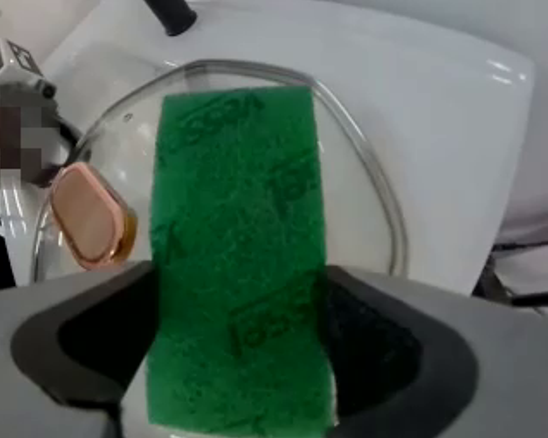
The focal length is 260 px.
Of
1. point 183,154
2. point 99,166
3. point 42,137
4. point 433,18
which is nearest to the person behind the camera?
point 183,154

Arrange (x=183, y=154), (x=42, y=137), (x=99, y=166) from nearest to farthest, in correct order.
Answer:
(x=183, y=154), (x=42, y=137), (x=99, y=166)

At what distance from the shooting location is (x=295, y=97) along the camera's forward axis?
9.3cm

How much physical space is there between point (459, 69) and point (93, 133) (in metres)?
0.34

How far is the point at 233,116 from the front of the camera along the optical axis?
0.09 m

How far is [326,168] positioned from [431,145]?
6.7cm

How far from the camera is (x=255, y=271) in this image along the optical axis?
96 mm

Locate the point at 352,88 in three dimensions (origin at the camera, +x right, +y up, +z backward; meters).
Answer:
(0.058, 0.088, -0.165)

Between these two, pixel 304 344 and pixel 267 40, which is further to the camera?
pixel 267 40

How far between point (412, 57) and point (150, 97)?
24.3cm

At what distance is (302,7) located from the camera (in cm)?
18.5

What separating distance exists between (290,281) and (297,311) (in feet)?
0.04

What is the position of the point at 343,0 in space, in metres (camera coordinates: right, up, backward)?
(0.069, 0.182, -0.172)

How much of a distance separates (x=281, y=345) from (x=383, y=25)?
22.0cm

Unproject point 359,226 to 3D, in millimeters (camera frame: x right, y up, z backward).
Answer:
(49, -6, -155)

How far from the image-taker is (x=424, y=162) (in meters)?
0.15

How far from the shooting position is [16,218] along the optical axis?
24.6 centimetres

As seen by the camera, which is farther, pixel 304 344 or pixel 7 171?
pixel 7 171

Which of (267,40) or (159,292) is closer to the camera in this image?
(159,292)

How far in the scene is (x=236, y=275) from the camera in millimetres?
96

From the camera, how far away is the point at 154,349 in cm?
9.4

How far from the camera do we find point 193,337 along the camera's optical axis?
97 millimetres

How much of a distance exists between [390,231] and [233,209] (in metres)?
0.10
